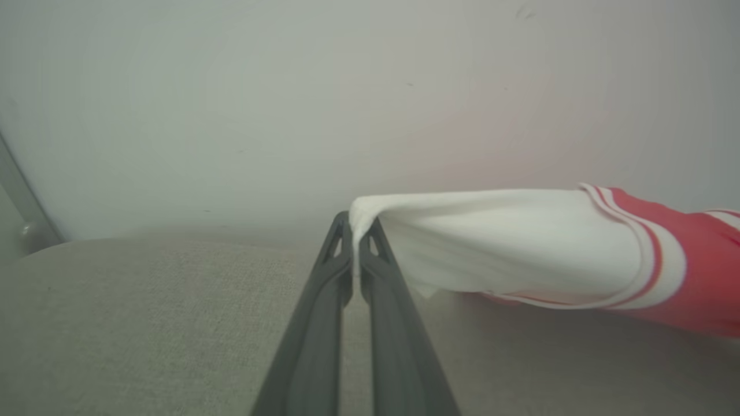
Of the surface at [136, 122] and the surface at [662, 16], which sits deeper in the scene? the surface at [136, 122]
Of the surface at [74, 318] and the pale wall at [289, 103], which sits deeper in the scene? the pale wall at [289, 103]
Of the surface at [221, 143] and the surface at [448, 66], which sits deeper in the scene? the surface at [221, 143]
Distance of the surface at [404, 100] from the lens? about 35.1 cm
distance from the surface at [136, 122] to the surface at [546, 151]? about 55.9 cm
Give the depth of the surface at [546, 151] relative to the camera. about 37.6 cm
